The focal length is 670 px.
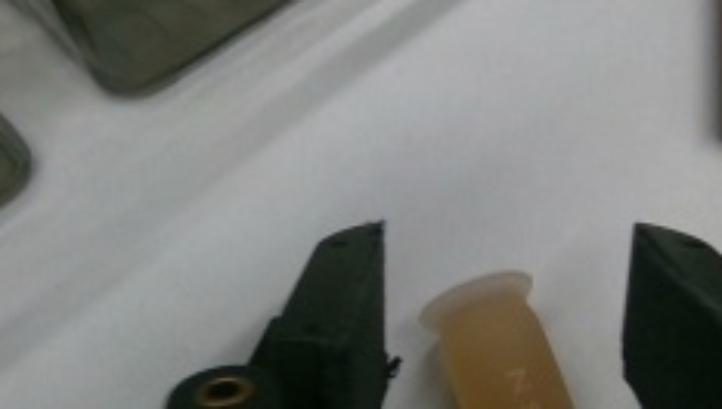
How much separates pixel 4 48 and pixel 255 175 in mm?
74

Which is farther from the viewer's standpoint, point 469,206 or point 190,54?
point 190,54

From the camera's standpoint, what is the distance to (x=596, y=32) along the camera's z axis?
0.165m

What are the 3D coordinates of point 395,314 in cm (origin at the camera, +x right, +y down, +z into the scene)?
(0.7, 2.1, 12.7)

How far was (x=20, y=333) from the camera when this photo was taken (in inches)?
5.18

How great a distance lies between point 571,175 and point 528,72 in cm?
3.1

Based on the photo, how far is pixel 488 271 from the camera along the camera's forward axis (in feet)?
0.428

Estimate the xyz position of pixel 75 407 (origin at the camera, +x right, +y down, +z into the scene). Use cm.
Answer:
(-4.9, 3.6, 12.3)

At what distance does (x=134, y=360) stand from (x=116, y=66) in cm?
6.5

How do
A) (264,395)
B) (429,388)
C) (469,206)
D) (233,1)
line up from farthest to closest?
(233,1) → (469,206) → (429,388) → (264,395)

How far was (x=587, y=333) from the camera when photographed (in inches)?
4.79

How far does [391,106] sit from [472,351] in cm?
6.8

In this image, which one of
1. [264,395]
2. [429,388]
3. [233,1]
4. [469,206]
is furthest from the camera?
[233,1]

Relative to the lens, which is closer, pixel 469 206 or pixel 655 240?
pixel 655 240

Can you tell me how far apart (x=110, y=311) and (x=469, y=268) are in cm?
6.9

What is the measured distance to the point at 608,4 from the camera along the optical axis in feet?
0.557

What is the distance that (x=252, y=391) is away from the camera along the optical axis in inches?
2.71

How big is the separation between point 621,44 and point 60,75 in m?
0.134

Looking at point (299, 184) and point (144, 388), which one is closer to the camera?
point (144, 388)

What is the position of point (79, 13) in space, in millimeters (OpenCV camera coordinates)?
(-55, -37, 142)

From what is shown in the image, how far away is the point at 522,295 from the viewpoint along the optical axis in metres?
0.114

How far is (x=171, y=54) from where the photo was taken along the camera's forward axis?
6.20 inches

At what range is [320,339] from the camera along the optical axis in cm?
7.1
